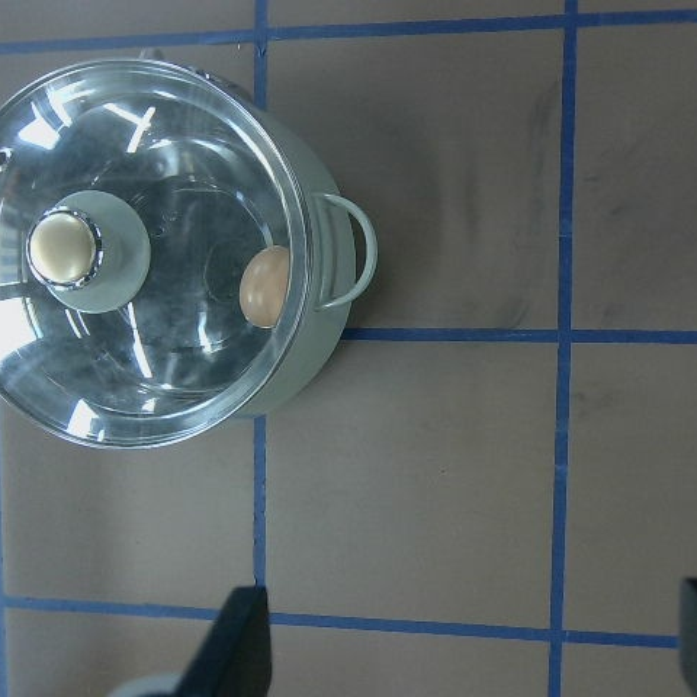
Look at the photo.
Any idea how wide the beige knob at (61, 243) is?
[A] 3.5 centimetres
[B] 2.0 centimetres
[A]

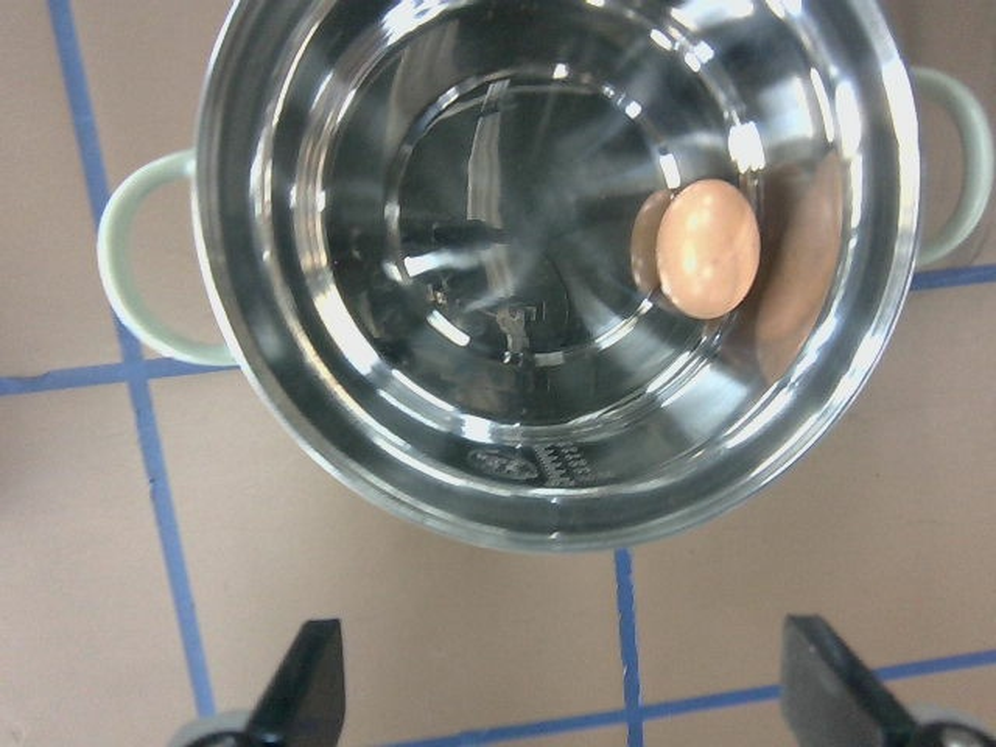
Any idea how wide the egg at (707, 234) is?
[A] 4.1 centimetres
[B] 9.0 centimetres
[A]

